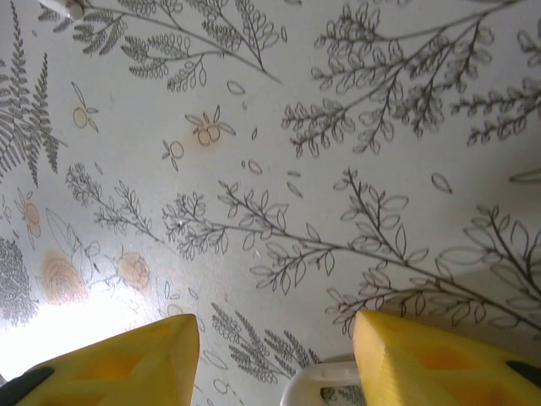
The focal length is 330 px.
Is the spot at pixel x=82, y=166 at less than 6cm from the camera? no
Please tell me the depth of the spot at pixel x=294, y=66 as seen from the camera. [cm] about 8.7cm
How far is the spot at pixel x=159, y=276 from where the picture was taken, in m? about 0.129m
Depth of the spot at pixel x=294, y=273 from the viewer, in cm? about 10.0cm
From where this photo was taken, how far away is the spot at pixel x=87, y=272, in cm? about 15.2cm
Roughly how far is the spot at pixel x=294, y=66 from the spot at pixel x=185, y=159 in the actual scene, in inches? about 1.9in
